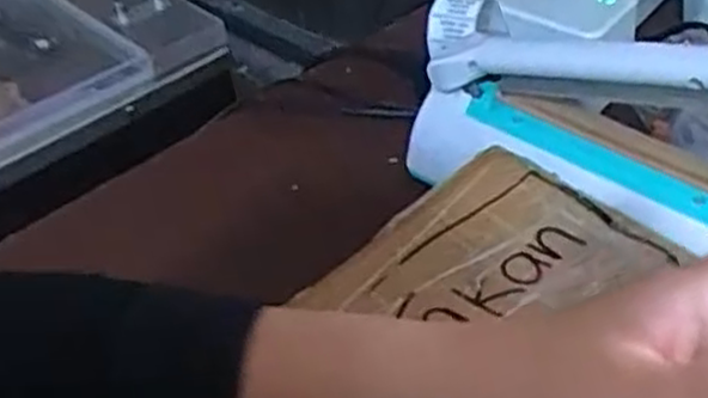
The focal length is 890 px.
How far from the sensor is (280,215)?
73.4 centimetres

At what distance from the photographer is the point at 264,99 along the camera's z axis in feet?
2.503

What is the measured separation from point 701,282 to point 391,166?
1.378 feet

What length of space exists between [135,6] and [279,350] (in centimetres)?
54.4

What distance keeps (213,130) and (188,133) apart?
0.079 ft

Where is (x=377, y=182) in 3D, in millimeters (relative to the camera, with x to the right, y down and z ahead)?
(20, -13, 708)

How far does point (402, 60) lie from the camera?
76.5 centimetres

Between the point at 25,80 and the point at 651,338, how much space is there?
63.3cm

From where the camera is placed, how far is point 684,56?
46.4cm

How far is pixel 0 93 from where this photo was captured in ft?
2.545

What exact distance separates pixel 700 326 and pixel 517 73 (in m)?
0.310

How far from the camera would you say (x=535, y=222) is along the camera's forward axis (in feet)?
1.656

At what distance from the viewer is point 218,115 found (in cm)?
75.1

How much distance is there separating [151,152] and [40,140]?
79 millimetres

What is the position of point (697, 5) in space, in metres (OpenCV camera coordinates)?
(0.285, -0.161, 0.712)

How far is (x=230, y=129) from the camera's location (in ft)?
2.433

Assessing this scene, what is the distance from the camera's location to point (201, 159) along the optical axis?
2.371 feet

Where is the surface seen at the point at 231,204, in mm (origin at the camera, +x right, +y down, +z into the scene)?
(-95, 5, 731)
